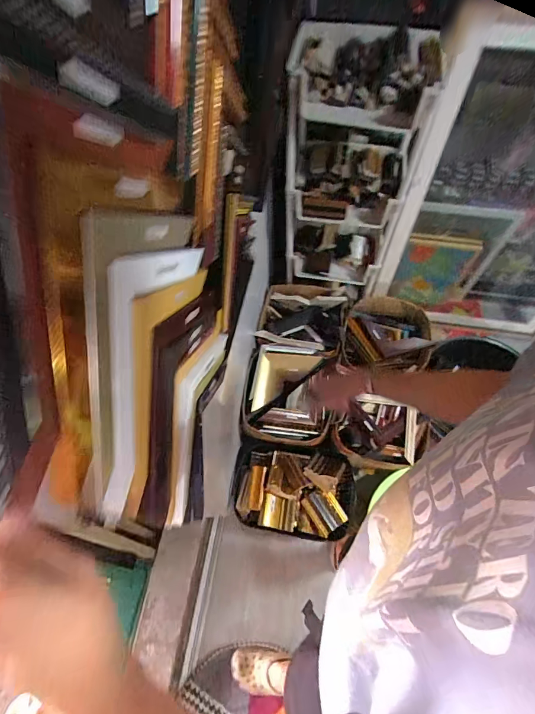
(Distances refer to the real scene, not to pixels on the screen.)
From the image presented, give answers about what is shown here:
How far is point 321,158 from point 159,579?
1.422 meters

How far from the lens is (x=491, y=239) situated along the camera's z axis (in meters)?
1.406

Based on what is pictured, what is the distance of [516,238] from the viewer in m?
1.382

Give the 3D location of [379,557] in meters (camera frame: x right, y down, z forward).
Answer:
(0.126, 0.225, 0.421)

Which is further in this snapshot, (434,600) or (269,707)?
(269,707)

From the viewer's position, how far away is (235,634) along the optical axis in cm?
124.7

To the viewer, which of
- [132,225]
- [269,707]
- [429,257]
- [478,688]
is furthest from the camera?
[429,257]

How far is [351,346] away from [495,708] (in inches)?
47.44

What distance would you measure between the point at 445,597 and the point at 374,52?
1.048 metres

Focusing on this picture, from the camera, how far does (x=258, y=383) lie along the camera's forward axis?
1199mm

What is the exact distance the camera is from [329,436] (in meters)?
1.221

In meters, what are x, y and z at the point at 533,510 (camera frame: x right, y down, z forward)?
(0.150, 0.086, 0.211)

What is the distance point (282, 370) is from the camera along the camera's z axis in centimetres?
120.0

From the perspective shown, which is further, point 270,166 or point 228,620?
point 228,620

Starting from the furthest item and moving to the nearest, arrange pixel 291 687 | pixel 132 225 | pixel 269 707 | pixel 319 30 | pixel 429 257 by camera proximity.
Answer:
pixel 429 257 → pixel 269 707 → pixel 319 30 → pixel 291 687 → pixel 132 225

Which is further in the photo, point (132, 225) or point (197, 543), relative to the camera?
point (197, 543)

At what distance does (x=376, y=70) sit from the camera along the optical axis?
2.772 feet

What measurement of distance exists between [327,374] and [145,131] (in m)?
1.044

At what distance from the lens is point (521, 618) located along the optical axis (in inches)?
6.59

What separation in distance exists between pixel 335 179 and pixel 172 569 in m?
1.350

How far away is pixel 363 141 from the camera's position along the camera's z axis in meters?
1.108

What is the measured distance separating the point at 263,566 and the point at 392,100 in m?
1.441

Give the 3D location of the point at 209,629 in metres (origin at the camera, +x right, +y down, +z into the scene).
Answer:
(-0.190, 0.896, 1.230)
